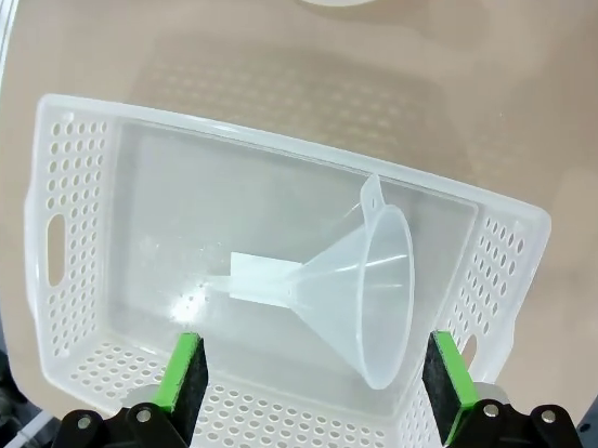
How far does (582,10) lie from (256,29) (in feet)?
0.743

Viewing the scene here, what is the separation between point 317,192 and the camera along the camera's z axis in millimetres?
253

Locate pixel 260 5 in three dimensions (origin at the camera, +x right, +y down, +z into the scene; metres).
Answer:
(-0.025, -0.143, 0.231)

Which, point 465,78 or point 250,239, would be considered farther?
point 250,239

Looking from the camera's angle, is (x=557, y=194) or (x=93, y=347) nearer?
(x=557, y=194)

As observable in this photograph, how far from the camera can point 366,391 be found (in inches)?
11.10

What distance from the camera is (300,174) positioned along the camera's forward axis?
0.253 meters

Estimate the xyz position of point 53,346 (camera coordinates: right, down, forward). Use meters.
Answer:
(-0.186, 0.091, 0.247)

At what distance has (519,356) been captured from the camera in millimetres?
255

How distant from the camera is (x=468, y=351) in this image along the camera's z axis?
258 mm

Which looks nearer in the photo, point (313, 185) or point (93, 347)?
point (313, 185)

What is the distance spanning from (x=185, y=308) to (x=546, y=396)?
304 millimetres

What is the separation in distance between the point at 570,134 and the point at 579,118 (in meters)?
0.014

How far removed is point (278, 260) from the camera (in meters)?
0.268

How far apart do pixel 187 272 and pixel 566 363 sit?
30.6 cm

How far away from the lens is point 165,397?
99mm

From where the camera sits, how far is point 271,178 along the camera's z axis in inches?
10.09
